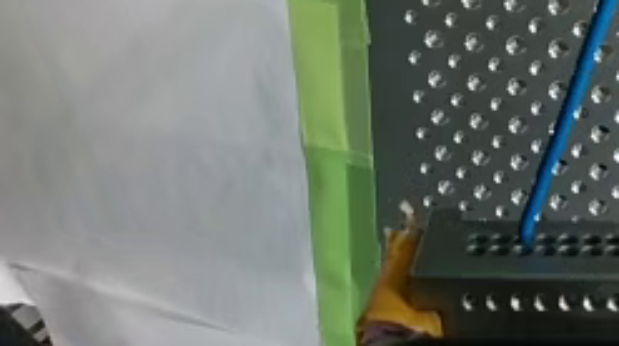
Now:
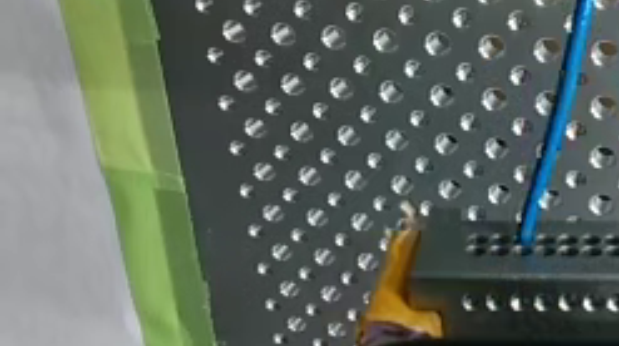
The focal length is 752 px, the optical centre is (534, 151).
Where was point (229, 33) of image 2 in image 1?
[429, 40]
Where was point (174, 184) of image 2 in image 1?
[364, 161]
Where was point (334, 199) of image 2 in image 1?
[499, 177]
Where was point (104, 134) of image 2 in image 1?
[310, 119]
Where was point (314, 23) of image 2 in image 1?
[501, 34]
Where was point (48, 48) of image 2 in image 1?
[272, 48]
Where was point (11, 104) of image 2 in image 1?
[230, 92]
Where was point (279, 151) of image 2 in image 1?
[457, 137]
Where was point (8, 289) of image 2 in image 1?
[198, 249]
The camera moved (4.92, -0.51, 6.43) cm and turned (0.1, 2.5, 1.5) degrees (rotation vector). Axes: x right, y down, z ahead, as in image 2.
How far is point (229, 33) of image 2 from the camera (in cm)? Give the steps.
Same point in image 1: (429, 40)
Lens distortion: small
Without the rotation = (429, 40) rotated by (-0.1, -2.5, -1.5) degrees = (392, 44)
Parallax in x = 392 - 229 = 163 px
Pixels from centre = 392 - 534 = -142 px
Depth = (focal length * move right - pixels from centre * move ahead) / parallax = (752 * 4.92 - (-142) * 6.43) / 163 = (3699.84 - (-913.06)) / 163 = 4612.9 / 163 = 28.3 cm
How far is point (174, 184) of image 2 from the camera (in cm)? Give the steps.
Same point in image 1: (364, 161)
Lens distortion: small
Without the rotation = (364, 161) rotated by (-0.1, -2.5, -1.5) degrees = (329, 167)
Parallax in x = 329 - 174 = 155 px
Pixels from centre = 329 - 534 = -205 px
Depth = (focal length * move right - pixels from centre * move ahead) / parallax = (752 * 4.92 - (-205) * 6.43) / 155 = (3699.84 - (-1318.15)) / 155 = 5017.99 / 155 = 32.4 cm
